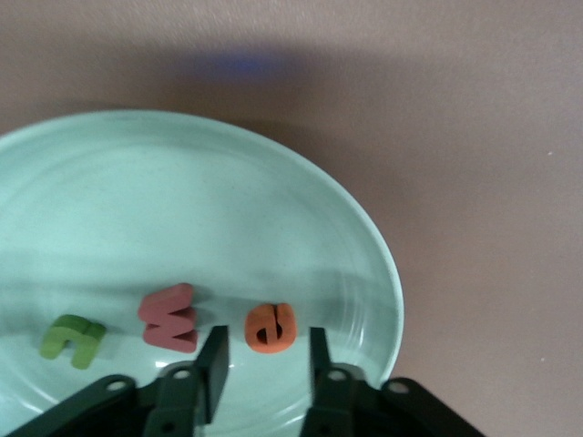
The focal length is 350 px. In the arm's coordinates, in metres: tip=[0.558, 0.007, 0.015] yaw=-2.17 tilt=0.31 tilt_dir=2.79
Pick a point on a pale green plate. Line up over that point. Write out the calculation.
Pale green plate: pixel (126, 205)
Going straight down, the gripper lands at: (270, 348)
Offset right in the image ≈ -0.055 m
Offset up in the image ≈ 0.069 m
Image right, in the arm's axes = (cos(yaw), sin(yaw)) = (cos(-2.17), sin(-2.17)) = (-0.564, -0.826)
Image up, in the arm's axes = (-sin(yaw), cos(yaw)) = (0.826, -0.564)
Move = offset right × image right + offset up × image up = -0.055 × (-0.564, -0.826) + 0.069 × (0.826, -0.564) = (0.088, 0.007) m
New position = tip + move = (0.558, 0.007) + (0.088, 0.007) = (0.646, 0.014) m
Distance to move = √(0.088² + 0.007²) = 0.088 m
Already lined up (within 0.02 m)? 0.088 ≥ 0.02, so no
